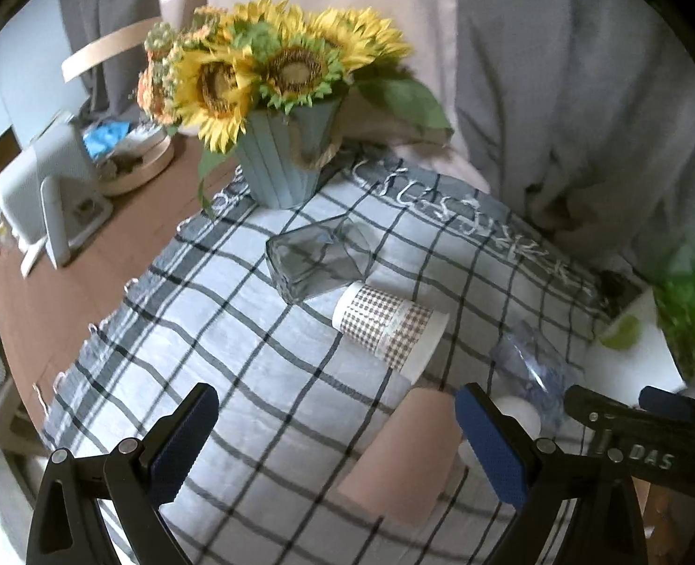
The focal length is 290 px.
Question: which one closer to camera, the pink cup near column 401, row 458 or the checked cloth near column 227, row 341?
Answer: The pink cup, it seems.

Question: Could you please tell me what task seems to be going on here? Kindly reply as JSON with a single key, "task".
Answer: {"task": "picking up or arranging cups on a table"}

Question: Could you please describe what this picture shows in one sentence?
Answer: A two-fingered gripper is held over a table with a checked cloth, where several cups lie near a vase of sunflowers in front of grey and pale curtains.

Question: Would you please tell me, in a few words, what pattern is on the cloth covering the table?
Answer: Dark lines in a check pattern

